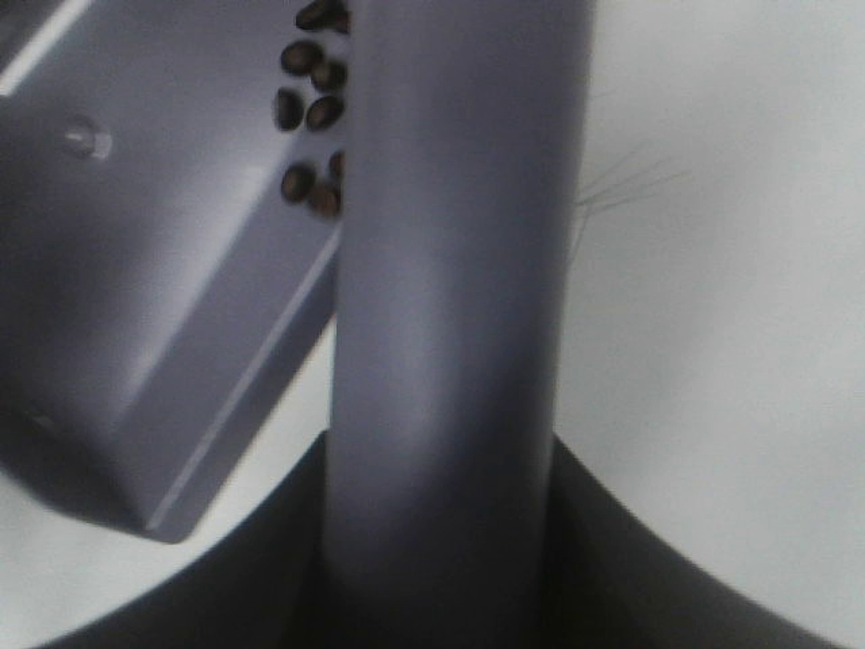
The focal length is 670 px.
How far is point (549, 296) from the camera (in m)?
0.090
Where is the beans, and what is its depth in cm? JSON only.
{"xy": [323, 111], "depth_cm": 15.9}
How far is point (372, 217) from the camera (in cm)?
8.5
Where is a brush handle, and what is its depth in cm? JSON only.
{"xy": [460, 299], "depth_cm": 8.3}
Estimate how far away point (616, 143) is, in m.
0.159
